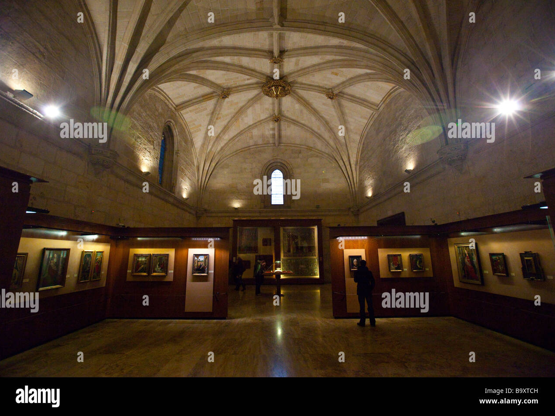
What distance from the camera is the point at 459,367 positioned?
3780mm

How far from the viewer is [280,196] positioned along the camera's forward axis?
17923 mm

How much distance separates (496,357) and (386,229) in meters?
3.68

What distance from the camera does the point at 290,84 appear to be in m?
12.9

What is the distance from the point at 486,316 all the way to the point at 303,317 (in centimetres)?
446

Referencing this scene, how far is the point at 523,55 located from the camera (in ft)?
18.0

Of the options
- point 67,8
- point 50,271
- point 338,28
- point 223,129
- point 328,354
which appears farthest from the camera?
point 223,129

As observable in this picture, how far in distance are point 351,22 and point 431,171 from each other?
610 centimetres

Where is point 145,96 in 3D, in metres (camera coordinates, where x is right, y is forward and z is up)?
(-5.73, 10.38, 4.82)

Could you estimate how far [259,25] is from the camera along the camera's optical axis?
878 centimetres

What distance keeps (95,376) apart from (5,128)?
5.11 m

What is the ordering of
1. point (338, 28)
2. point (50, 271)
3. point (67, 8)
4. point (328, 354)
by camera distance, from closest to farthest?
point (328, 354)
point (50, 271)
point (67, 8)
point (338, 28)

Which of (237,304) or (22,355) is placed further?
(237,304)

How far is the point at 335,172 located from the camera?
17938mm

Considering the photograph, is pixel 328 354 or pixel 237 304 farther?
pixel 237 304

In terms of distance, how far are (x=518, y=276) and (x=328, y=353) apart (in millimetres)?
4406

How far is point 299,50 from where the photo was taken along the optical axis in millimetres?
10343

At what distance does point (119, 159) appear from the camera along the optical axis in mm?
8497

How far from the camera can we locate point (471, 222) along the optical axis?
5950 mm

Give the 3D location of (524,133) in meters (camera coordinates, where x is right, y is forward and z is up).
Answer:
(5.60, 5.45, 1.68)

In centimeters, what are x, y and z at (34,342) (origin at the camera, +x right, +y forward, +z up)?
(-486, 477, -270)

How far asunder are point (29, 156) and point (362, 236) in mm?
8598

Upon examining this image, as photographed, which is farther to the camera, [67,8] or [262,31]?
[262,31]
